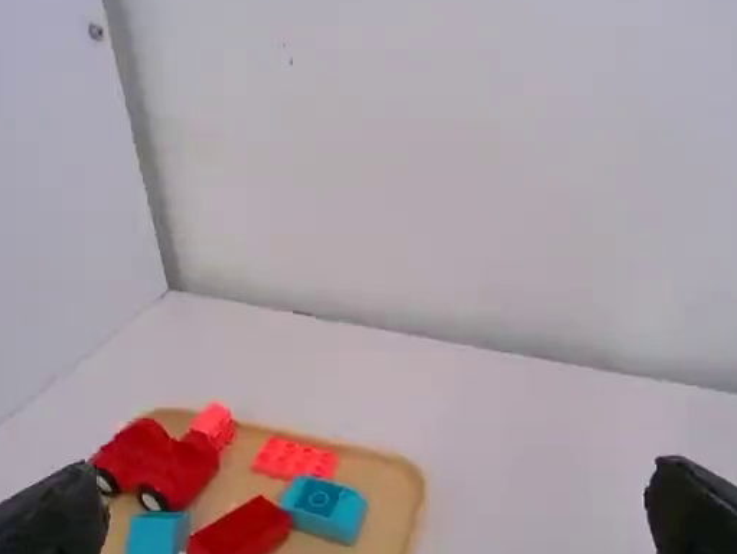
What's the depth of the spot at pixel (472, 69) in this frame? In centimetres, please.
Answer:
50.2 cm
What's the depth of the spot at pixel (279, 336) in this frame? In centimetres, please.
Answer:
62.4 cm
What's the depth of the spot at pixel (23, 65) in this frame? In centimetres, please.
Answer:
49.2 cm
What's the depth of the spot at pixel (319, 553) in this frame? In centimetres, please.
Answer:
38.8 cm
